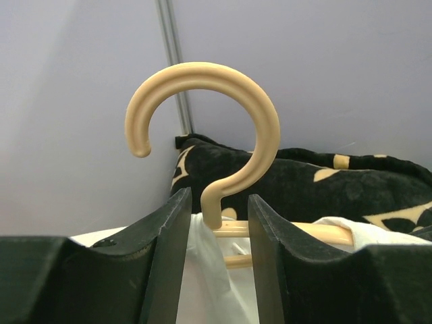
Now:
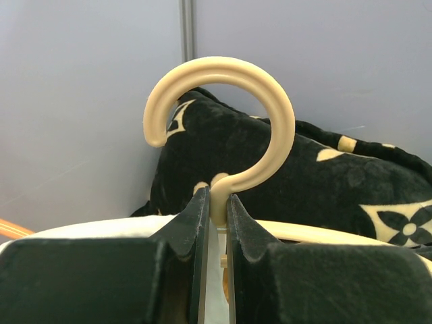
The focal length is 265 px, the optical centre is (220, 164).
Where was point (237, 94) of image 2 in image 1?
[232, 135]
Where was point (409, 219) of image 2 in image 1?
[415, 222]
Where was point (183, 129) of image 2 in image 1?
[186, 173]
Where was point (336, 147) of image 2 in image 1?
[332, 166]
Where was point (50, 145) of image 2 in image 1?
[65, 205]
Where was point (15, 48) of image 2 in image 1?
[33, 125]
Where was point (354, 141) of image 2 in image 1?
[347, 157]
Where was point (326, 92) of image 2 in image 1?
[312, 118]
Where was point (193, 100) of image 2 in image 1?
[192, 146]
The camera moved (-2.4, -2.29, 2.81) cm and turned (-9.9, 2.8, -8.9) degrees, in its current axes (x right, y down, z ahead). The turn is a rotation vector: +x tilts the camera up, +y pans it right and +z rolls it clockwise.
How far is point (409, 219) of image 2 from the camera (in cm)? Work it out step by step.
In image 1: (415, 222)
Lens distortion: small
Without the rotation = (415, 222) rotated by (9.9, -2.8, 8.9) degrees = (383, 201)
Disparity in x = 383 - 409 = -26 px
Pixels from centre = 383 - 220 = 163 px
Depth = (focal length * move right - pixels from centre * move ahead) / disparity = (265 * (-2.4) - 163 * 2.81) / (-26) = (-636 - 458.03) / (-26) = -1094.03 / (-26) = 42.1 cm
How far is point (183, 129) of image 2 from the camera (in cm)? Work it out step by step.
In image 1: (186, 173)
Lens distortion: small
Without the rotation = (186, 173) rotated by (9.9, -2.8, 8.9) degrees = (175, 121)
Disparity in x = 175 - 183 = -8 px, too small to triangulate
Depth ≈ 63.3 cm
